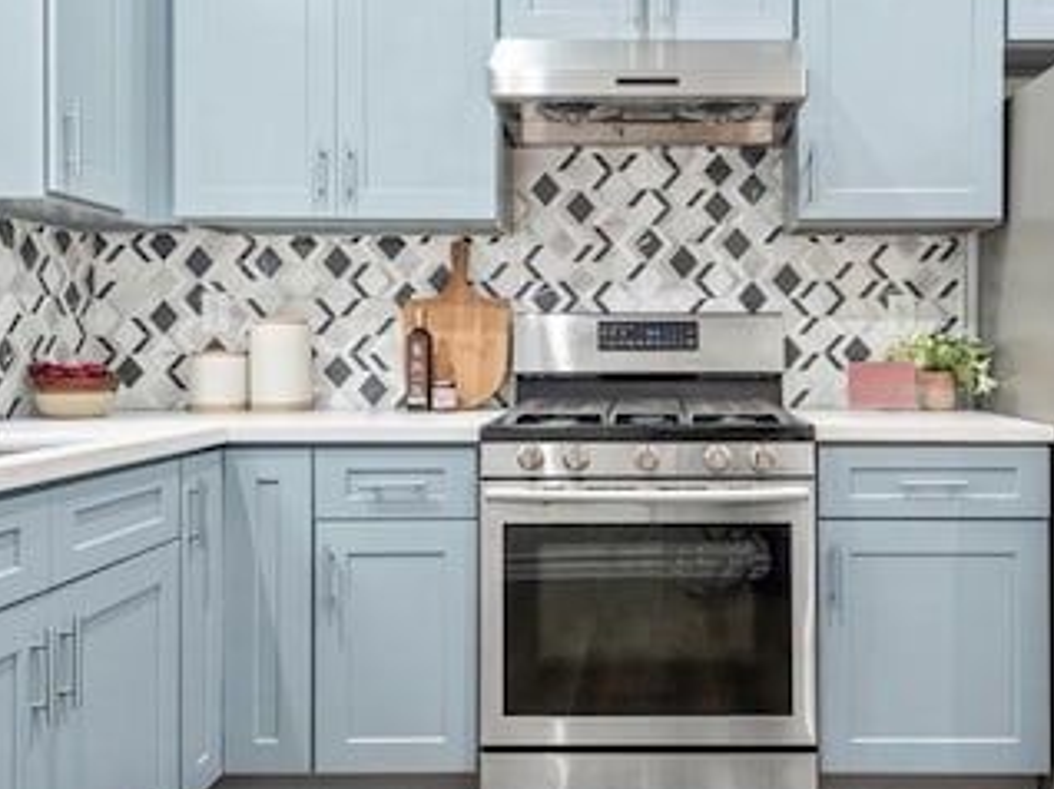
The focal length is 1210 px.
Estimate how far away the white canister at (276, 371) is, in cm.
334.6
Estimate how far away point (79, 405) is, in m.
3.062
